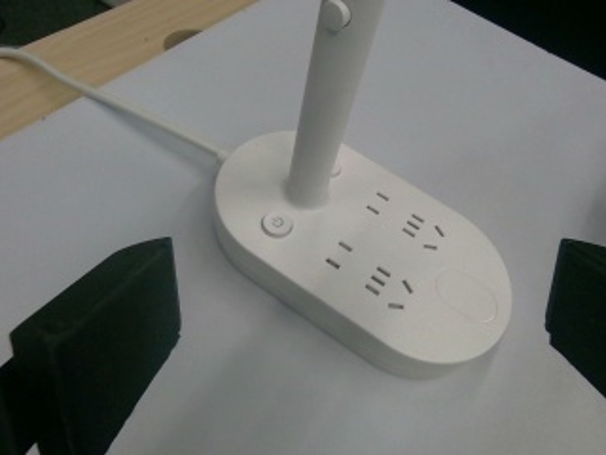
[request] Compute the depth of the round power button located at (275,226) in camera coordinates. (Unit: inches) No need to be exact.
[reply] That's 9 in.
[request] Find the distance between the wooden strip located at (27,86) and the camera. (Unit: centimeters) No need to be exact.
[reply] 32 cm, roughly.
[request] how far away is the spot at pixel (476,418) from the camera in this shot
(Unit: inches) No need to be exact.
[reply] Estimated at 8 in.
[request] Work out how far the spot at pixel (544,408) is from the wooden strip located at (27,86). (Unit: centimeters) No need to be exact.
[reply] Just about 41 cm.
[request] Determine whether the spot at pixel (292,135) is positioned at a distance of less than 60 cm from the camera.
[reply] yep
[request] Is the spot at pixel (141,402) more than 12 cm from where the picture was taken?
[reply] yep
